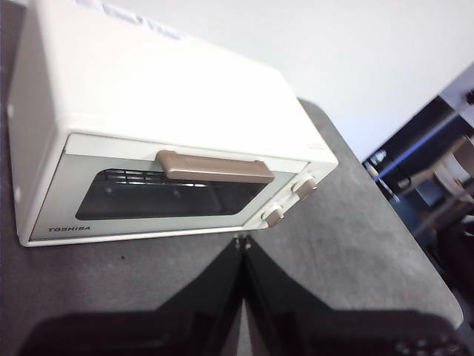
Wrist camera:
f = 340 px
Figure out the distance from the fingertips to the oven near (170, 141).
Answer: 199mm
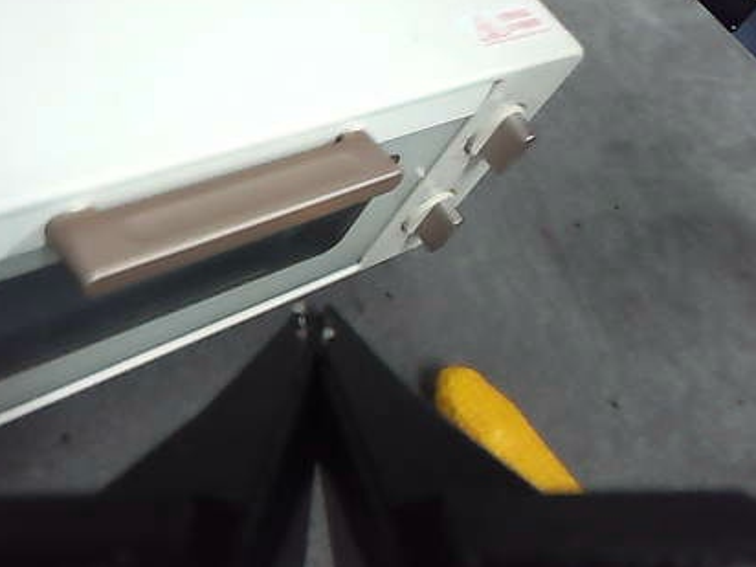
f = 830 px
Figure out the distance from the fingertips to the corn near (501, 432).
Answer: 373mm
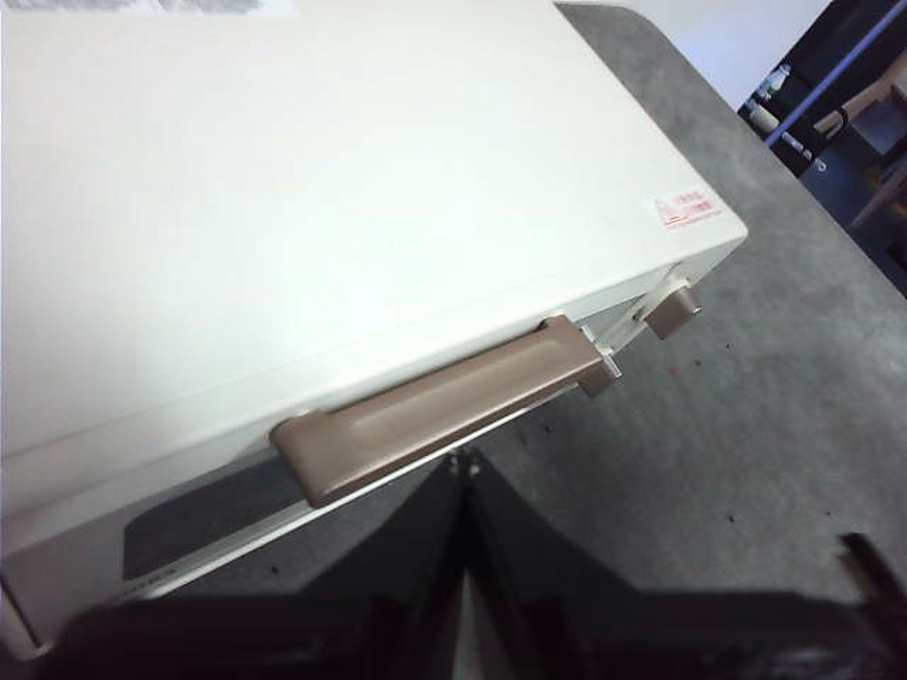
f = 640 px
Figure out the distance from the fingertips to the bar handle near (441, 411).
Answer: 99mm
